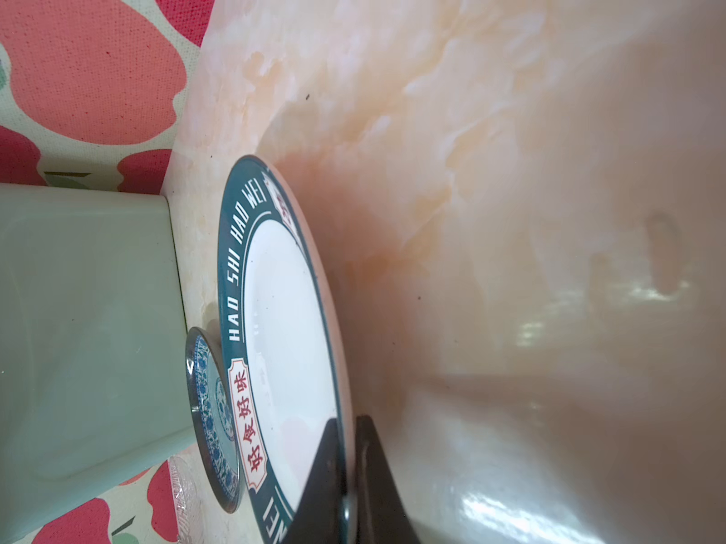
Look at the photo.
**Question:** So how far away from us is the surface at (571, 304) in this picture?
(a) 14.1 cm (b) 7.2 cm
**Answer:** (b)

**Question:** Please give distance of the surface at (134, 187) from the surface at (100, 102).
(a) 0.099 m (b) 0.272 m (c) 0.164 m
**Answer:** (c)

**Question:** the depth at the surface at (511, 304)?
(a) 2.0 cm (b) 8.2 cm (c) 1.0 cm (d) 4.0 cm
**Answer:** (b)

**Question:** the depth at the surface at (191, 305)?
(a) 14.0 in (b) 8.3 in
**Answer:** (a)

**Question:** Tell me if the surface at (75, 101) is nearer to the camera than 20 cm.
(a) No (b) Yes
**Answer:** (a)

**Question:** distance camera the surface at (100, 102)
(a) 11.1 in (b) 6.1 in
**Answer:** (a)

